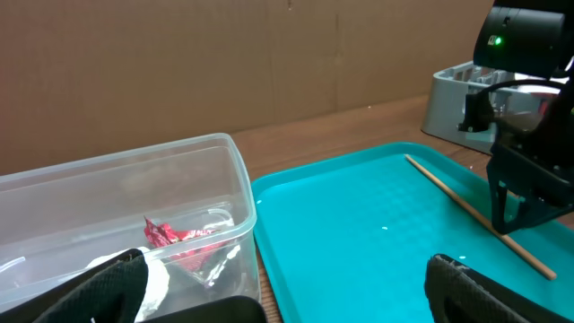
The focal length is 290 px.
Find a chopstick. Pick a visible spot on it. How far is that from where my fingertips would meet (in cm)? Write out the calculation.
Where the fingertips would meet: at (284, 266), depth ≈ 9.5 cm
Chopstick: at (508, 240), depth ≈ 30.3 cm
Forward = object depth - fingertip depth = 30.3 - 9.5 = 20.8 cm
Right of the fingertips ≈ 23.5 cm
Down from the fingertips ≈ 4.8 cm
Total distance = sqrt(forward^2 + right^2 + down^2) = sqrt(20.8^2 + 23.5^2 + 4.8^2) = 31.7 cm
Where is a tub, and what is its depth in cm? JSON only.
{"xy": [180, 197], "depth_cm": 37.8}
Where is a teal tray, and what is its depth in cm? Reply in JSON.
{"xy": [359, 234], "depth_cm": 33.5}
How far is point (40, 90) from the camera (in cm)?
47.8
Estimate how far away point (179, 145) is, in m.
0.343
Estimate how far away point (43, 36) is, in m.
0.447
